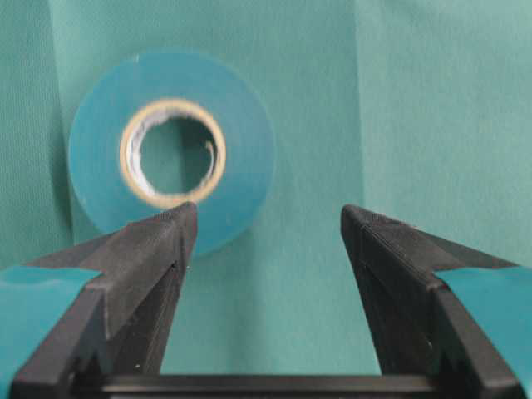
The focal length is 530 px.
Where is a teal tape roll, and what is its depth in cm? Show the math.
Position in the image: (154, 87)
Endpoints: (73, 125), (271, 171)
Span in the image = sqrt((271 - 73)^2 + (171 - 125)^2) = 203 px
Physical span: about 6.8 cm
Distance = focal length * physical span / span in the image = 530 * 6.8 / 203 = 17.8 cm
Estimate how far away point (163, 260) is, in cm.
13.0
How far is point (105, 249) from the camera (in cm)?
11.7
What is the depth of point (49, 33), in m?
0.194
